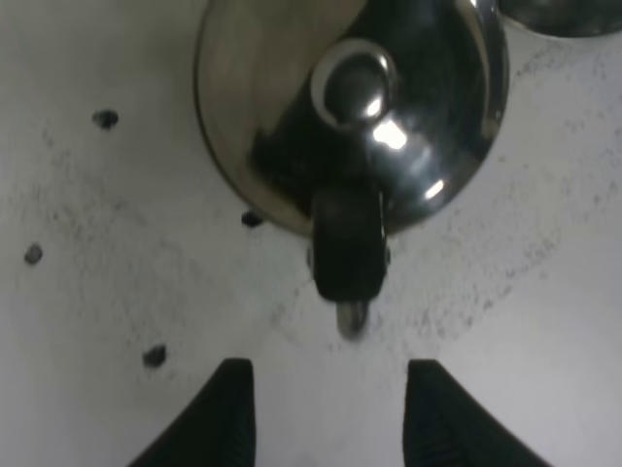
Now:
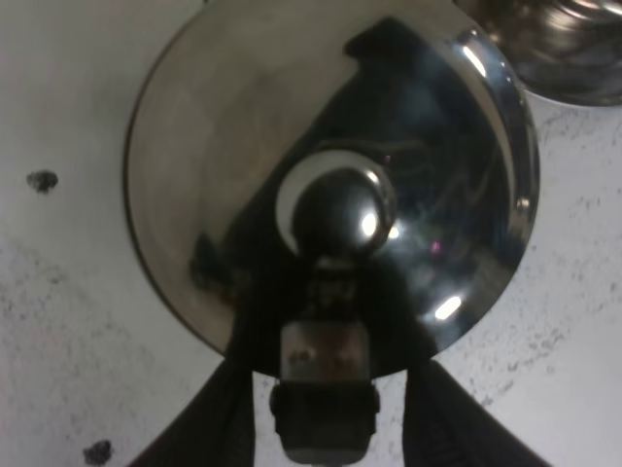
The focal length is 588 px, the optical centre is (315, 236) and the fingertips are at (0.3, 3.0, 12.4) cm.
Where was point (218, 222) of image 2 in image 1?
[271, 114]
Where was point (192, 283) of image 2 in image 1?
[249, 167]
